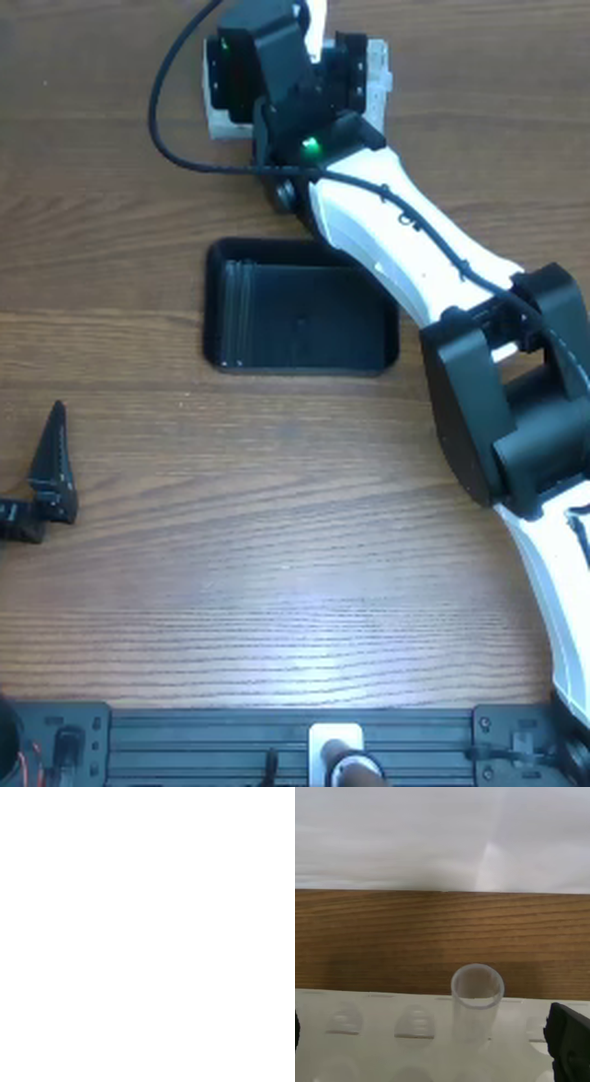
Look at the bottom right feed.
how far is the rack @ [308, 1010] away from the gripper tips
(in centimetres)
5.8 cm.

